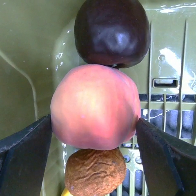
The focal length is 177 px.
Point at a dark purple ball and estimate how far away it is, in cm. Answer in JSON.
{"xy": [112, 32], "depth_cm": 12.7}
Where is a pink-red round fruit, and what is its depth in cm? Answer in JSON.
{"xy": [94, 107], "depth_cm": 12.2}
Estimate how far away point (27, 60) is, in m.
0.160
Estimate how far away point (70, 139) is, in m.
0.130
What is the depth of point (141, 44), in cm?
13.5
